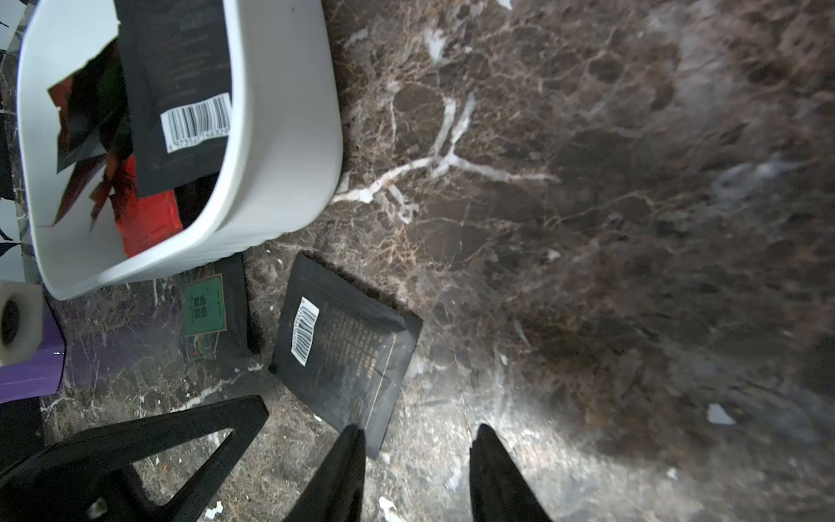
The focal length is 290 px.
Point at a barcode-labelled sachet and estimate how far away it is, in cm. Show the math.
Position in the image: (198, 122)
Edge pixels: (192, 103), (203, 140)
Size in pixels = sqrt((203 - 192)^2 + (140 - 103)^2) = 39 px
Physical size ≈ 1.6 cm
Depth = focal length * physical size / size in pixels = 290 * 1.6 / 39 = 11.9 cm
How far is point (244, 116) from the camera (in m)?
0.093
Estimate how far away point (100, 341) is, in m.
0.324
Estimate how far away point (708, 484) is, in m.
0.094
